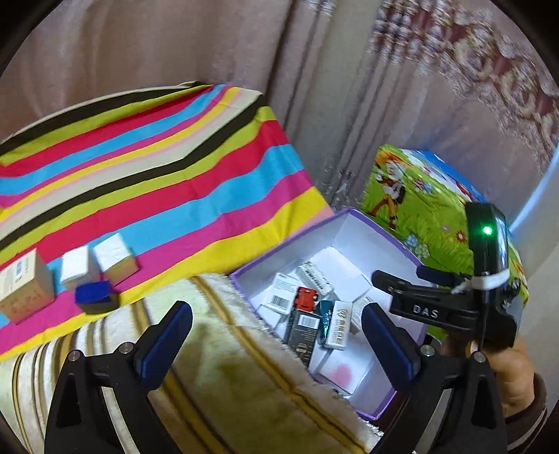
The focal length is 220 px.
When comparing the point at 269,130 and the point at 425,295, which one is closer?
the point at 425,295

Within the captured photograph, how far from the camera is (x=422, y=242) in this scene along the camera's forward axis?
1.761 ft

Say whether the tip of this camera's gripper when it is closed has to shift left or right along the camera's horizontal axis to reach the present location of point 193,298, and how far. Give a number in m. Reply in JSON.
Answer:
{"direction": "left", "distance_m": 0.069}

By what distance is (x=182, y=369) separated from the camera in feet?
0.35

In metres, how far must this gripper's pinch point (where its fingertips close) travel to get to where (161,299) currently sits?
0.10

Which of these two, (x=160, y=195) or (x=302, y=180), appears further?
(x=302, y=180)

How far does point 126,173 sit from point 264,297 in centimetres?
36.6

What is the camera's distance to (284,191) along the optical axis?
1.120ft

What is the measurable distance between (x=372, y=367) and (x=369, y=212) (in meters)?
0.50

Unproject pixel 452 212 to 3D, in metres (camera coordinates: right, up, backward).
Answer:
(0.482, 0.079, -0.432)

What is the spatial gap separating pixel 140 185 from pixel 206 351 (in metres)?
0.33

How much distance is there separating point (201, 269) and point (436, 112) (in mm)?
1125

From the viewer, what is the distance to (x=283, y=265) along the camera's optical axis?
355mm

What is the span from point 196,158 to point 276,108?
14.33 inches

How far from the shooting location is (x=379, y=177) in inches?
23.14

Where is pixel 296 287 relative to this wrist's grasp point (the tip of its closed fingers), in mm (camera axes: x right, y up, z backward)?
(34, -39, -206)

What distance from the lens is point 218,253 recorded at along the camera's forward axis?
0.26 meters

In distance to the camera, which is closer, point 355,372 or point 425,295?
point 425,295

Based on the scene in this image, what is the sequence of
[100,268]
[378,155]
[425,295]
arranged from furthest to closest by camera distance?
[378,155] → [100,268] → [425,295]

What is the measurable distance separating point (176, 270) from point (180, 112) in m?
0.52

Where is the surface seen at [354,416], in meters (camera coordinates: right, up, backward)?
(0.061, -0.138, -0.117)

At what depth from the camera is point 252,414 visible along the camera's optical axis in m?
0.09

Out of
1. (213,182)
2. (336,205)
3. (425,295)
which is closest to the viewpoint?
(425,295)

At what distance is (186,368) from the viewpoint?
108 millimetres

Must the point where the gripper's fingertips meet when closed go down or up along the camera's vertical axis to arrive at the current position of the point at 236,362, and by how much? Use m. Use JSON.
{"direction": "down", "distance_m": 0.045}

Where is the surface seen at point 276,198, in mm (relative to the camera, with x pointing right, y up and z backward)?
(2, 69, -340)

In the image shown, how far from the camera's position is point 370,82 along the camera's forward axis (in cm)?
67.8
